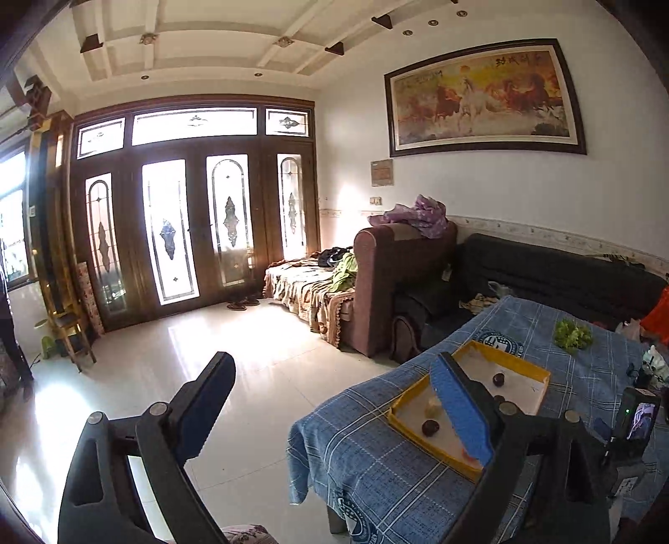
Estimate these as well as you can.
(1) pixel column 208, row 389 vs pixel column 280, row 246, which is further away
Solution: pixel column 280, row 246
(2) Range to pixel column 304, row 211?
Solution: roughly 337 cm
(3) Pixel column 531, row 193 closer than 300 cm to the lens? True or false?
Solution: true
